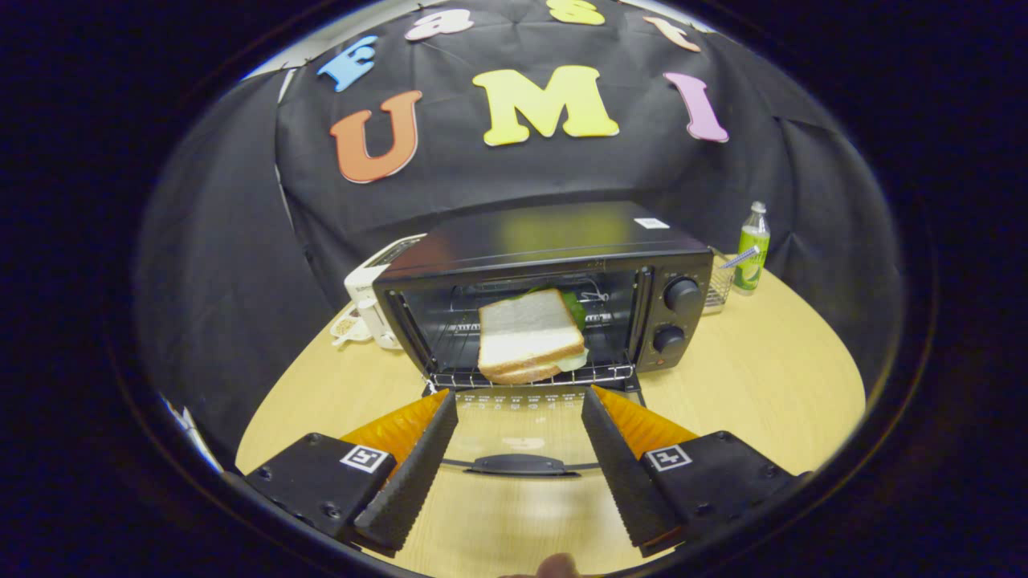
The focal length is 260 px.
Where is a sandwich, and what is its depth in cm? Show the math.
Pixel: (533, 342)
Edges: (479, 352), (578, 322)
Apparent size = sqrt((578 - 479)^2 + (352 - 322)^2) = 103 px
Actual size ≈ 10.3 cm
Distance from the camera = focal length * actual size / apparent size = 260 * 10.3 / 103 = 26.0 cm
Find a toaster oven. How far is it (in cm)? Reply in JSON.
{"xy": [597, 250], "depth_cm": 21.5}
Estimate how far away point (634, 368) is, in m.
0.274
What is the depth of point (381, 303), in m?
0.247
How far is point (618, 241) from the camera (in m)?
0.226
